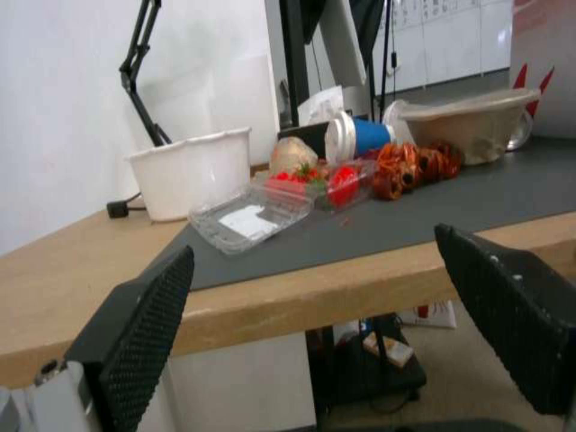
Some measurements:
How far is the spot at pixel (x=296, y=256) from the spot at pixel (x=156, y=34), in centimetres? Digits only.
72.9
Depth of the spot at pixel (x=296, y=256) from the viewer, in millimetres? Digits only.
249
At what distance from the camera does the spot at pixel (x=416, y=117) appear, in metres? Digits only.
0.423
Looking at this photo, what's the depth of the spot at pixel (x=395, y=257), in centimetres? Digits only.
21.4
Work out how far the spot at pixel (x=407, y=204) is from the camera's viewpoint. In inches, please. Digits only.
12.2
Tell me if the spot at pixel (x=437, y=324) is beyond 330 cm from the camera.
no
